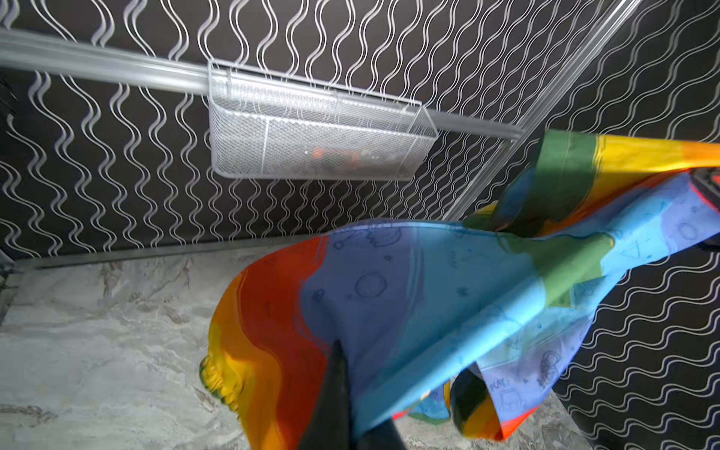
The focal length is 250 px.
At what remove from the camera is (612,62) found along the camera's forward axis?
59.4 centimetres

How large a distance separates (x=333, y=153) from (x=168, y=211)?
1.317ft

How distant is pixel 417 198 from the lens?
0.858 m

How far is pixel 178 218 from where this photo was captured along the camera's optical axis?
0.569 metres

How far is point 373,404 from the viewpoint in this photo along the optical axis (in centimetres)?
6.3

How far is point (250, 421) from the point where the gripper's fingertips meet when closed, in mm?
49

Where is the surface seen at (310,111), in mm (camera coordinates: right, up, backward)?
(-80, 173, -460)

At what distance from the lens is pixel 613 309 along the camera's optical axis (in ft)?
1.968

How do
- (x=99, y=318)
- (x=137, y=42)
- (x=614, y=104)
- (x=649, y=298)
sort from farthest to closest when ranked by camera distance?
(x=614, y=104) > (x=649, y=298) > (x=99, y=318) > (x=137, y=42)

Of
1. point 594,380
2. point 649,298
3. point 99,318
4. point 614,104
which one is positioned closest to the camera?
point 99,318

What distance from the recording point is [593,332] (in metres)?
0.637

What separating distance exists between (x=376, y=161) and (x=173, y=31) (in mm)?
347

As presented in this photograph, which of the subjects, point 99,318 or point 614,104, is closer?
point 99,318

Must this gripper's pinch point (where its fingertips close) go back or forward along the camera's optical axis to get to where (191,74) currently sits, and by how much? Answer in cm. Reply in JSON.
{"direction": "forward", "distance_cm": 28.0}

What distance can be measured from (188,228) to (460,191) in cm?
85.1

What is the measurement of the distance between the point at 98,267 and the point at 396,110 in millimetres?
678

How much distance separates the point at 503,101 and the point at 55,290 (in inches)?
41.74

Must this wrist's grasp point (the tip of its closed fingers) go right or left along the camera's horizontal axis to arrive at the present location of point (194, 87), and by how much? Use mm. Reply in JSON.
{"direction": "left", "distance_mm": 242}

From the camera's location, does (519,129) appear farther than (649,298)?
Yes

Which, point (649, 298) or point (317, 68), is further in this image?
point (649, 298)

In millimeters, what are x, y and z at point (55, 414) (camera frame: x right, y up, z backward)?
(-440, -280, -371)

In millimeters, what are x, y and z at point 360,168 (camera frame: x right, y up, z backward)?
(13, 76, -467)

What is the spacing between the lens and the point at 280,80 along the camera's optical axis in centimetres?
43.6

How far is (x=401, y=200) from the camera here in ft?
2.716

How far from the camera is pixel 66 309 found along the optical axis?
451 mm

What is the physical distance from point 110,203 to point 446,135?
0.779 m

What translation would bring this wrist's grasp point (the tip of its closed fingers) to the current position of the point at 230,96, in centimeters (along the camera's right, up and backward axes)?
(-19.0, 21.8, -29.2)
